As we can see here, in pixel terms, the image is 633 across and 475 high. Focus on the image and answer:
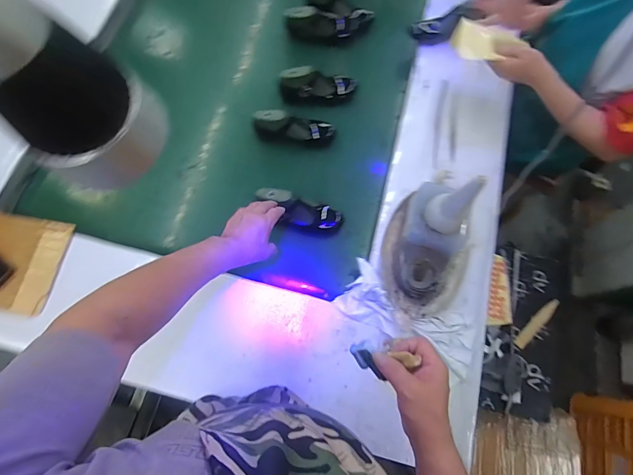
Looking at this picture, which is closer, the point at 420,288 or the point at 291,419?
the point at 291,419

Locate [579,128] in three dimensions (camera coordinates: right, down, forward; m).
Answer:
(0.558, -0.231, 0.738)

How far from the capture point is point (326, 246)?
2.778ft

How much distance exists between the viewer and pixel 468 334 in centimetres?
69.1

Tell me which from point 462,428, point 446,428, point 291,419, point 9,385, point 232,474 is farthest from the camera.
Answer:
point 462,428

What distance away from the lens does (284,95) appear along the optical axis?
92.7cm

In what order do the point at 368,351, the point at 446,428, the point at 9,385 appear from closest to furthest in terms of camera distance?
the point at 9,385 < the point at 446,428 < the point at 368,351

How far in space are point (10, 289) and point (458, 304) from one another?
94.4cm

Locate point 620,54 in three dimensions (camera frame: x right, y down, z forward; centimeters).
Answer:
(60.0, -36.1, 68.8)

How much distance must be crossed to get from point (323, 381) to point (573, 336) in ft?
4.44

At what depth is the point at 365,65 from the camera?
105.7 cm

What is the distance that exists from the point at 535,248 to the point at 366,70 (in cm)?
122.3

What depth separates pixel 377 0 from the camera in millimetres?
1116

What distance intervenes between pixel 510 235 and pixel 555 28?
1.10 meters

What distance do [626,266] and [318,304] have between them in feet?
4.42

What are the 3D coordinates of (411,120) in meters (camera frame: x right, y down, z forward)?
(0.238, -0.291, 0.868)

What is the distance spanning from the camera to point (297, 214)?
788 mm

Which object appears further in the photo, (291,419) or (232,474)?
(291,419)

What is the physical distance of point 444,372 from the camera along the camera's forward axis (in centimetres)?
42.7

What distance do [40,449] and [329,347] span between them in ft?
1.72

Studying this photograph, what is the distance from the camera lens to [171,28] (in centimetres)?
98.5

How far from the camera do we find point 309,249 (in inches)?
32.82
